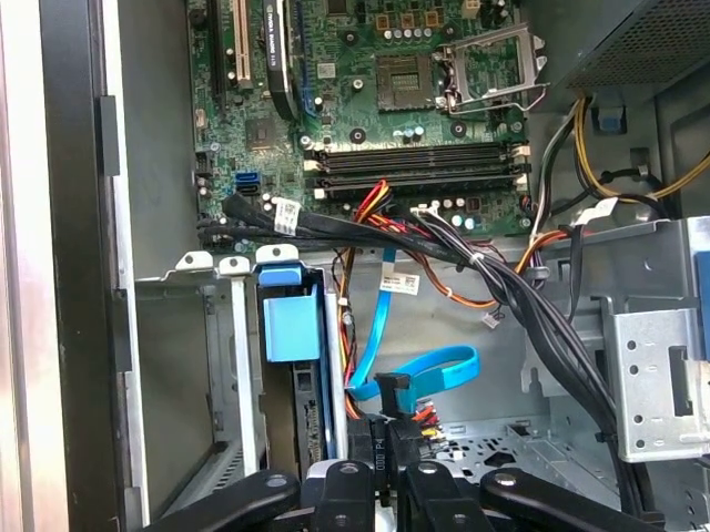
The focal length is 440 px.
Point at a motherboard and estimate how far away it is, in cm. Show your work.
Pixel: (324, 99)
Edge pixels: (194, 119), (524, 119)
Apparent size = 524 - 194 = 330 px
Actual size ≈ 24.3 cm
Distance from the camera = focal length * actual size / apparent size = 440 * 24.3 / 330 = 32.4 cm
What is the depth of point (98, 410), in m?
0.16
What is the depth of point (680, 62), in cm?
27.2
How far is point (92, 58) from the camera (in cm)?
16.6
